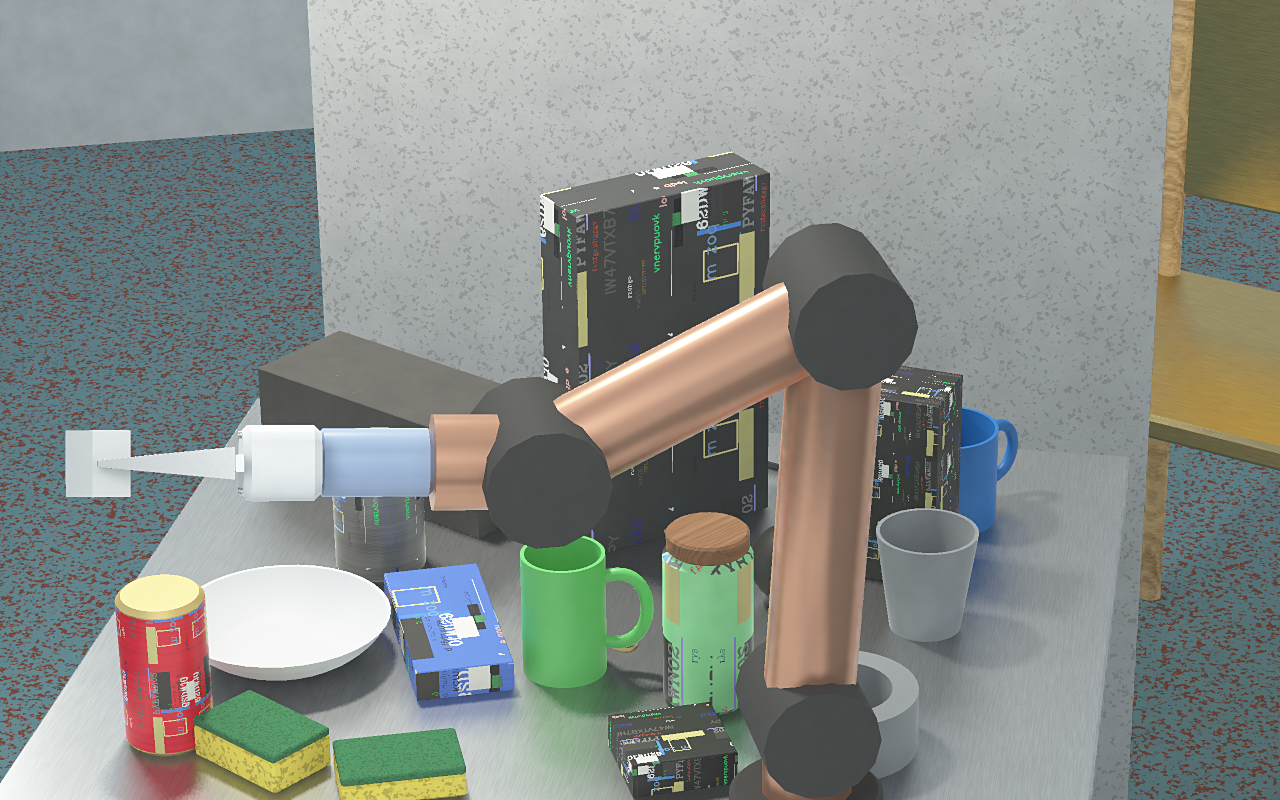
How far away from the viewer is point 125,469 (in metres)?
2.19

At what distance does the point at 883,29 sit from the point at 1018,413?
40.5 cm

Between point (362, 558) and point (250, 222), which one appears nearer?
point (362, 558)

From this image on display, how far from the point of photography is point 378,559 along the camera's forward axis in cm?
277.6

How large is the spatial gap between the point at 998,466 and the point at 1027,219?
374 mm

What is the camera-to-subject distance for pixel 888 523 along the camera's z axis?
2705 mm

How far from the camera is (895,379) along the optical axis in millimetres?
2749

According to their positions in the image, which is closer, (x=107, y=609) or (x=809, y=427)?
(x=809, y=427)

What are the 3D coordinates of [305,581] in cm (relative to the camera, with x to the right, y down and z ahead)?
(-26.8, 14.5, 274.1)

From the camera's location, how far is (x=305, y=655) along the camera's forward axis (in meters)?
2.67

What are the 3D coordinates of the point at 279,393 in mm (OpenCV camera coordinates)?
(-312, -6, 2958)

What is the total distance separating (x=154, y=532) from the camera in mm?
4692

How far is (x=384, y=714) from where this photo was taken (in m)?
2.60

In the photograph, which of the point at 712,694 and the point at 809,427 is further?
the point at 712,694

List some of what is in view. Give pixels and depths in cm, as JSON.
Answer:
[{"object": "can", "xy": [163, 662], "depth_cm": 250.5}, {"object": "box", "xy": [672, 749], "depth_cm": 249.2}]

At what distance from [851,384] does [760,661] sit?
25.6 cm

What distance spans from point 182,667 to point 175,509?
7.433 ft

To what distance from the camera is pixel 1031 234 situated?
3213 millimetres
